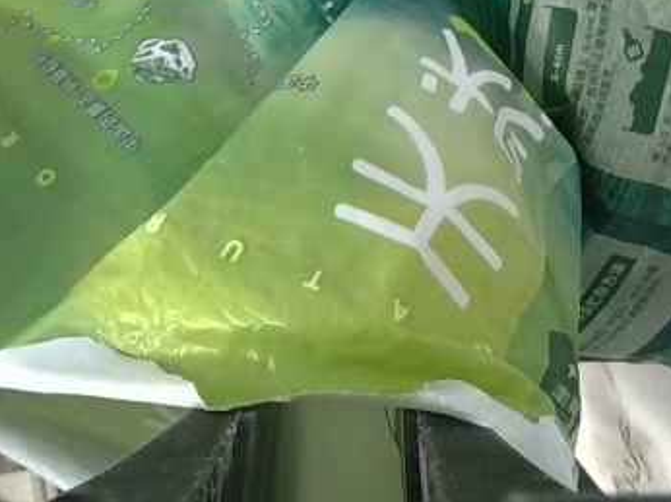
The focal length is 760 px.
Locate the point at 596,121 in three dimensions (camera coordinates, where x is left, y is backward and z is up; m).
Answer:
(-0.053, -0.151, 0.026)

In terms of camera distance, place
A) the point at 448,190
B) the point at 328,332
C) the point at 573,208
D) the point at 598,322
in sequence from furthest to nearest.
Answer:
the point at 598,322, the point at 573,208, the point at 448,190, the point at 328,332

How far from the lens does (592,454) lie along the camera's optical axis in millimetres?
270

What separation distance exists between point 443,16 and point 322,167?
0.044m

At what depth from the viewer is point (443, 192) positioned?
0.117 meters

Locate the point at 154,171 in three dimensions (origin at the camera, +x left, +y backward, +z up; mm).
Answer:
(33, -139, 14)

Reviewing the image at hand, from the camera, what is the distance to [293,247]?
0.105 m

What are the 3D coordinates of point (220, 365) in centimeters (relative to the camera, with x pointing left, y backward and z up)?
(1.4, -9.7, -1.4)

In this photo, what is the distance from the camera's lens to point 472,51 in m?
0.136

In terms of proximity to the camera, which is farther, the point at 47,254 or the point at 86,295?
the point at 47,254

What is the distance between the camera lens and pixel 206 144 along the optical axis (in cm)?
14.2

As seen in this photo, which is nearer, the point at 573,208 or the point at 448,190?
the point at 448,190

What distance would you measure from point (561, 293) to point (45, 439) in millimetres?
91

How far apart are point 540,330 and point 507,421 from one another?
2.4cm

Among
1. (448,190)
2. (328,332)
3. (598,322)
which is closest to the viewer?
(328,332)

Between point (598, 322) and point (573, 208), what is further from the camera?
point (598, 322)

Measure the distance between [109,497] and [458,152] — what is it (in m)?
0.074

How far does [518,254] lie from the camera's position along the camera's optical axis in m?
0.121

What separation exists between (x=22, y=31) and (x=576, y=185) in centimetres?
11.5

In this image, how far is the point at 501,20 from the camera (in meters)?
0.150

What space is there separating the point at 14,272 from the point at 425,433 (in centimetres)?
7.6

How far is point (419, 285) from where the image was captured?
0.106 metres

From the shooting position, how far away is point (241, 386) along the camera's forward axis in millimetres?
97
